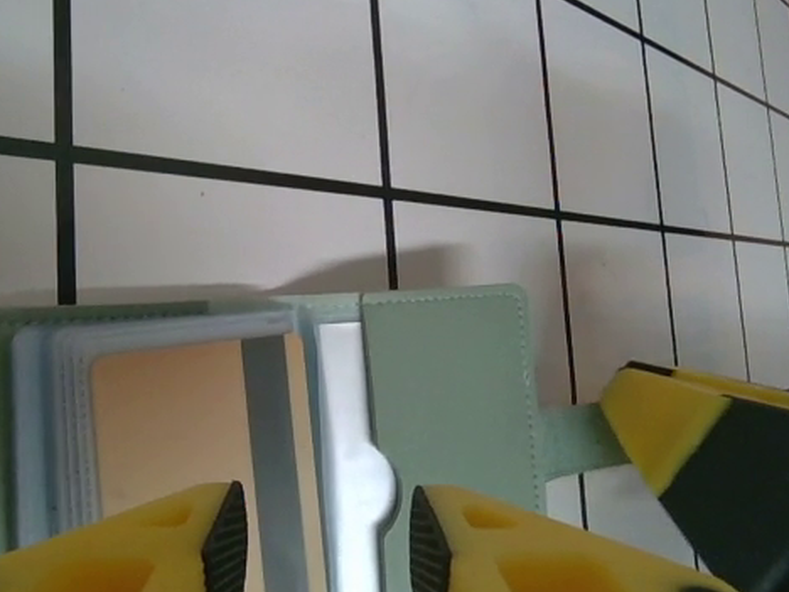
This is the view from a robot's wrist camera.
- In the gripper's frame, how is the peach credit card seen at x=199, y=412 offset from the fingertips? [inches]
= 1.1 to the left, 0.8 down and 1.9 forward
